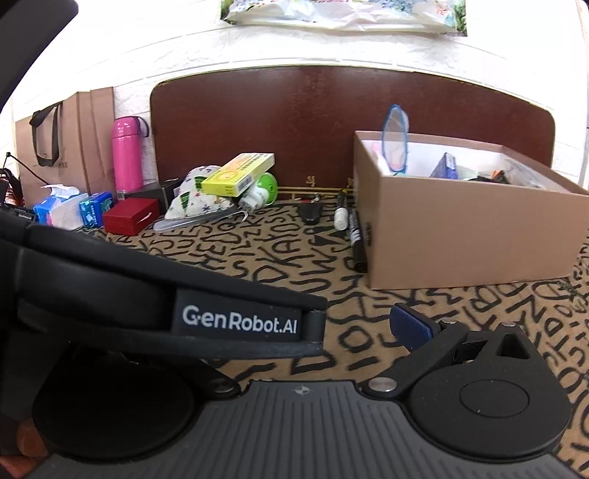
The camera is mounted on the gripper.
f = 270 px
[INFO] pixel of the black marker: (356, 236)
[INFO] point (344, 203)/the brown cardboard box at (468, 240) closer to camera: the brown cardboard box at (468, 240)
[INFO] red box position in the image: (131, 219)
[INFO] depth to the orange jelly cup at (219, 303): not found
